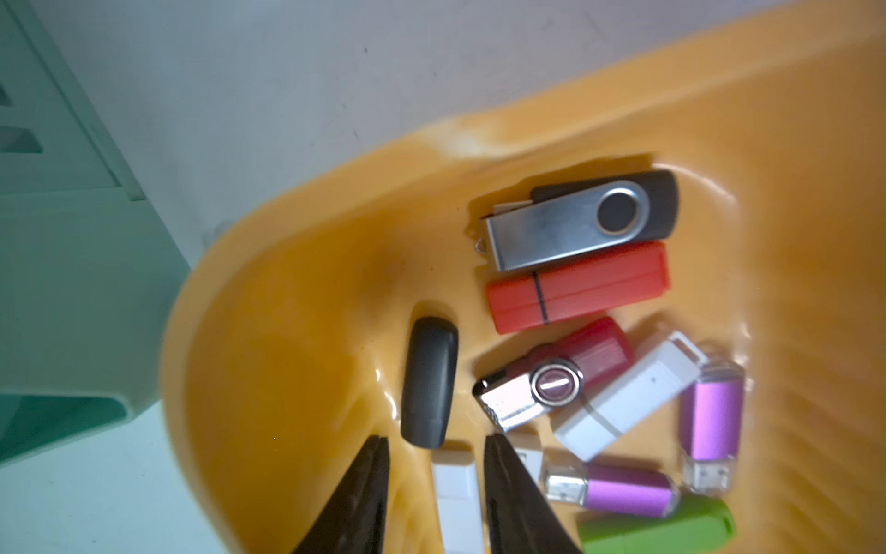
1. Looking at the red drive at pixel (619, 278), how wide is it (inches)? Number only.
0.7
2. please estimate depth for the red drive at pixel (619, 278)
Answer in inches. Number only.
3.8
